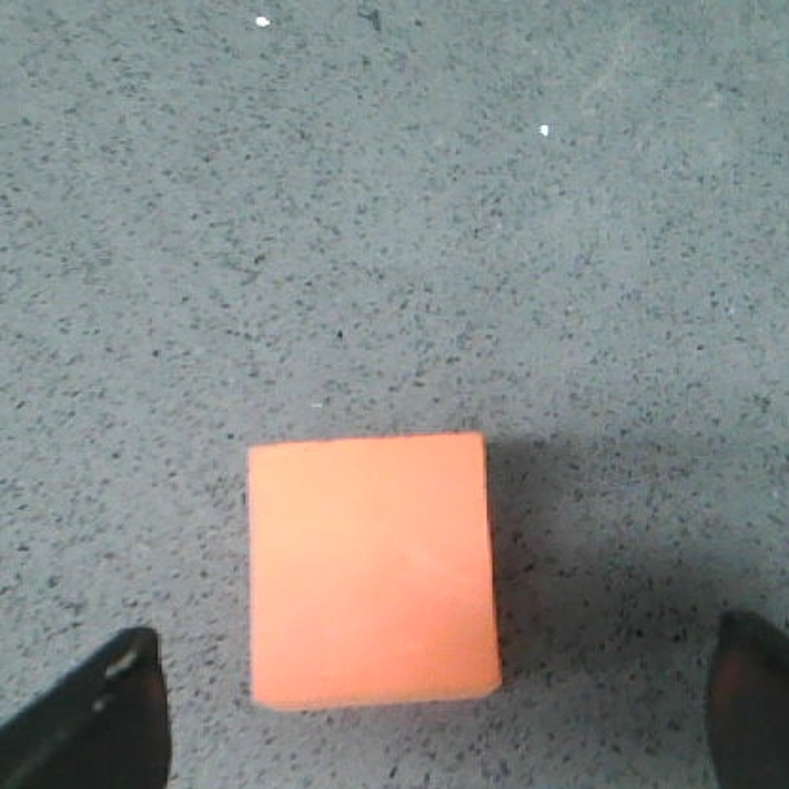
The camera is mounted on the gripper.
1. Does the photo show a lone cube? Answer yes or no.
yes
